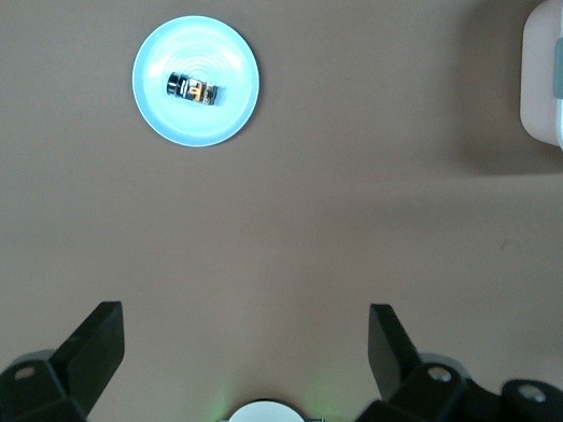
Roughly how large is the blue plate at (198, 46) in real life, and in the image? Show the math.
Real span ≈ 18.3 cm
Edges: (195, 16), (195, 145)
Span in the image = 145 − 16 = 129 px
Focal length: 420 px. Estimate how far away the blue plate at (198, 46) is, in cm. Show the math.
Distance = focal length × real span ÷ span in the image = 420 × 18.3 ÷ 129 = 59.6 cm
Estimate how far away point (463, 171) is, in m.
0.613
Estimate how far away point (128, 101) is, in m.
0.626
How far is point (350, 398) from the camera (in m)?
0.692
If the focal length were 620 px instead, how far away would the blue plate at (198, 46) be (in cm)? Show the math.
Distance = focal length × real span ÷ span in the image = 620 × 18.3 ÷ 129 = 88.0 cm
